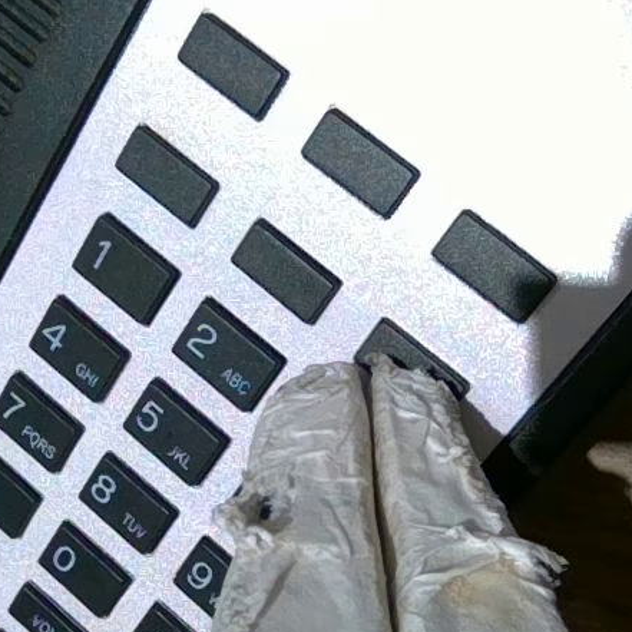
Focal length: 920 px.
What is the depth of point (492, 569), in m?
0.089
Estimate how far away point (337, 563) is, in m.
0.090
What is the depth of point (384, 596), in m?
0.089
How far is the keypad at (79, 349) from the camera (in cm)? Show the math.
Real size ~ 1.4 cm
Opposite edges: (44, 318), (113, 380)
Size in pixels = sqrt((113 - 44)**2 + (380 - 318)**2) = 93 px
Depth = focal length * real size / size in pixels = 920 * 1.4 / 93 = 13.8 cm
